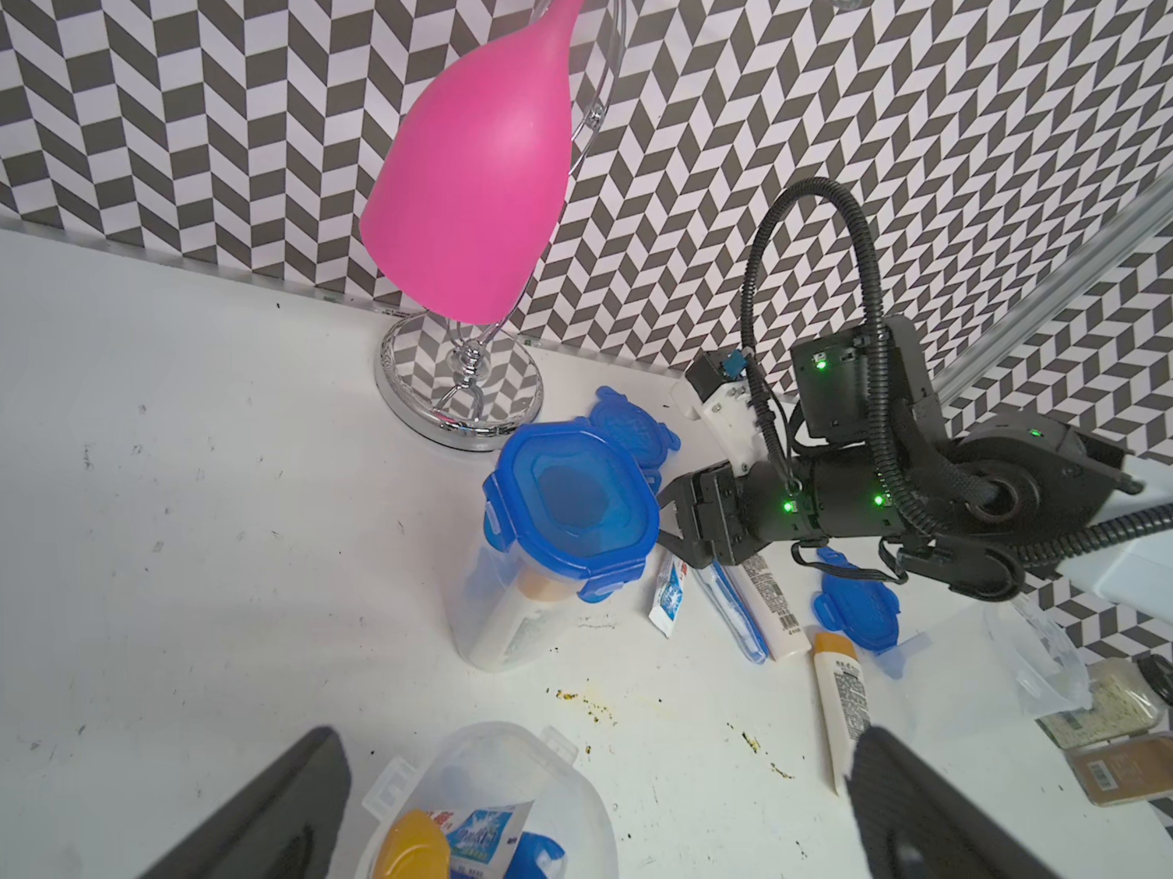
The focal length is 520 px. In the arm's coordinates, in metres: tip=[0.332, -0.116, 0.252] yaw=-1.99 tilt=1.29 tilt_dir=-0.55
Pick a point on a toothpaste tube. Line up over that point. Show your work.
Toothpaste tube: at (484, 831)
Going straight down, the gripper lands at: (432, 862)
Offset right in the picture ~ 0.023 m
Offset up in the picture ~ 0.013 m
Picture right, in the arm's axes = (cos(yaw), sin(yaw)) = (cos(-1.99), sin(-1.99)) = (-0.407, -0.913)
Picture up, in the arm's axes = (-sin(yaw), cos(yaw)) = (0.913, -0.407)
Move = offset right * picture right + offset up * picture up = 0.023 * (-0.407, -0.913) + 0.013 * (0.913, -0.407) = (0.003, -0.026) m
Target = tip + move = (0.332, -0.116) + (0.003, -0.026) = (0.335, -0.142) m
Distance to move = sqrt(0.003**2 + (-0.026)**2) = 0.026 m
Lined up already (within 0.02 m)? 0.026 >= 0.02, so no
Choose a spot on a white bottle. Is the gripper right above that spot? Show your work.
White bottle: at (836, 669)
Going straight down, the gripper lands at: (432, 862)
Offset right in the picture ~ 0.321 m
Offset up in the picture ~ 0.152 m
Picture right, in the arm's axes = (cos(yaw), sin(yaw)) = (cos(-1.99), sin(-1.99)) = (-0.407, -0.913)
Picture up, in the arm's axes = (-sin(yaw), cos(yaw)) = (0.913, -0.407)
Move = offset right * picture right + offset up * picture up = 0.321 * (-0.407, -0.913) + 0.152 * (0.913, -0.407) = (0.008, -0.355) m
Target = tip + move = (0.332, -0.116) + (0.008, -0.355) = (0.340, -0.471) m
Distance to move = sqrt(0.008**2 + (-0.355)**2) = 0.355 m
Lined up (within 0.02 m)? 0.355 >= 0.02, so no
